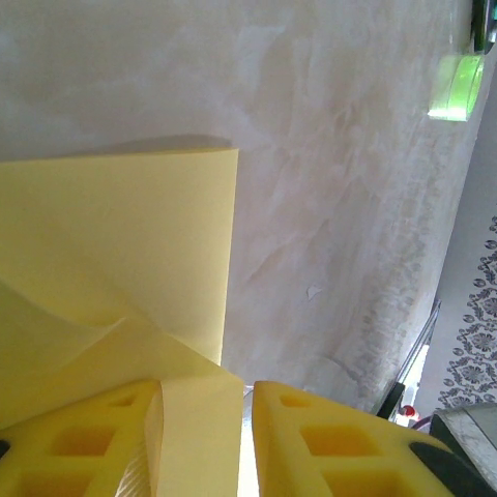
Operator: How far must I translate sideways so my jaws align with the paper seen at (34, 279), in cm?
Robot: left by 3
Operator: tell me up or down in the wrist image to point at the paper seen at (34, 279)
Robot: up
